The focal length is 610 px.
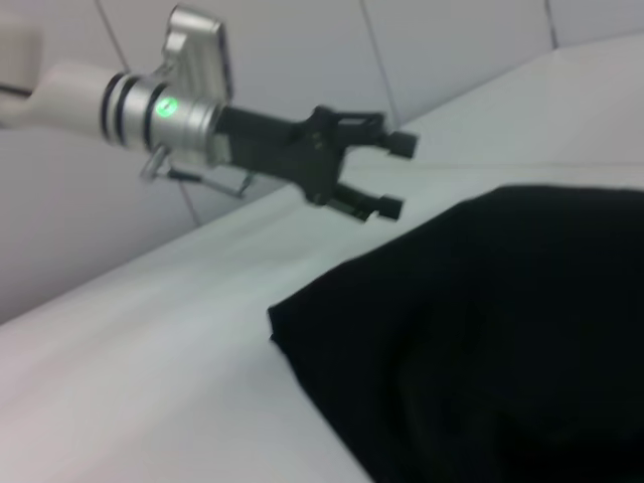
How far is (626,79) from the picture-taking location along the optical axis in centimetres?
81.8

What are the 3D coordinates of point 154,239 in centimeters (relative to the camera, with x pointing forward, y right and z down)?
(84.6, -24.1, -0.4)

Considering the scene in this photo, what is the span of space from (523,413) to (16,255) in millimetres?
669

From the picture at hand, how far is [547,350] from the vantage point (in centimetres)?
32.2

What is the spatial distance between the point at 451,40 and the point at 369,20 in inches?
7.14

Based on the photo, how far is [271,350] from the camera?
0.425 metres

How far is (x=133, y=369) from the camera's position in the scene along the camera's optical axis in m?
0.474

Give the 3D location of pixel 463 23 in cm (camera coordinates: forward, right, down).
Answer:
(109.4, 24.0, -39.1)

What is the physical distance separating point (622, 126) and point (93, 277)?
65.7 centimetres

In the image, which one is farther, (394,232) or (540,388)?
(394,232)

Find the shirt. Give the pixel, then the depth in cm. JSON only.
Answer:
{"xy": [483, 333], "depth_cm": 35.6}

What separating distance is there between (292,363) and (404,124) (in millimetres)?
734

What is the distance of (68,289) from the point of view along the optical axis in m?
0.792

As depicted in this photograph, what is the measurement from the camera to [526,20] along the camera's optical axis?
3.881 feet

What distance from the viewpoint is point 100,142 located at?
788 millimetres

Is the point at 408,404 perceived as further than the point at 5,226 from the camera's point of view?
No

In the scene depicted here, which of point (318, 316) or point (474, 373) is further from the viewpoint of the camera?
point (318, 316)

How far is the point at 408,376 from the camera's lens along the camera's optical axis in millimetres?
340
